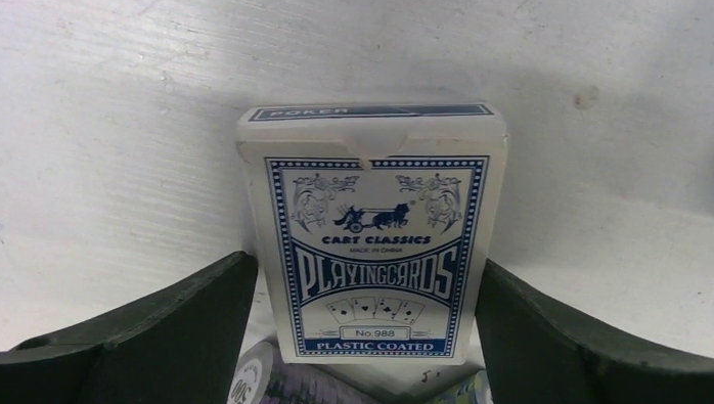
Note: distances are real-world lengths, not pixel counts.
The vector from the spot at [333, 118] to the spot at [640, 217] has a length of 0.105 m.
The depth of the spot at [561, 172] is 0.130 m.
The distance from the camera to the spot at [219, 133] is 0.128 m.
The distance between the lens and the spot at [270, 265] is 0.129 m.
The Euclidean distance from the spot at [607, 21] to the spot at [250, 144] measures 0.092 m.
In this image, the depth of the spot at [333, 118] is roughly 0.109 m.
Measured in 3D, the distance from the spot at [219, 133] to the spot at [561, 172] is 0.101 m.
